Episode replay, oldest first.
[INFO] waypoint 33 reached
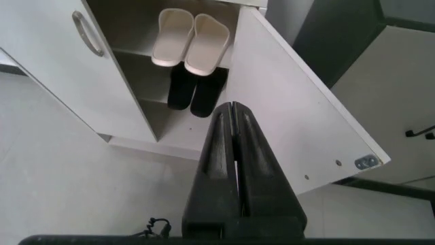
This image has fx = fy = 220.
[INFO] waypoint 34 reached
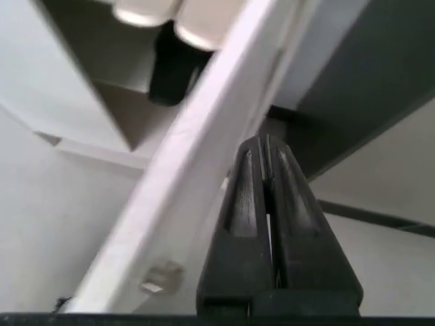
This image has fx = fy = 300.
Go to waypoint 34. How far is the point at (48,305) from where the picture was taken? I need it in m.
0.874
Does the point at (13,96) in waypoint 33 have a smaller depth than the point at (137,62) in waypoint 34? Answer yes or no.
no
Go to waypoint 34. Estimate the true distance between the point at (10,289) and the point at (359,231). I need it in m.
1.086
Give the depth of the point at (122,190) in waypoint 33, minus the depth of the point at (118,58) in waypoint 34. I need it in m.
0.353
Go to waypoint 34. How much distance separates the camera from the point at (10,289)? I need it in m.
0.889
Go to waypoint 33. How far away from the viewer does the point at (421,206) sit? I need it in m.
1.042
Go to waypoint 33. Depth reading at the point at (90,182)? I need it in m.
1.015
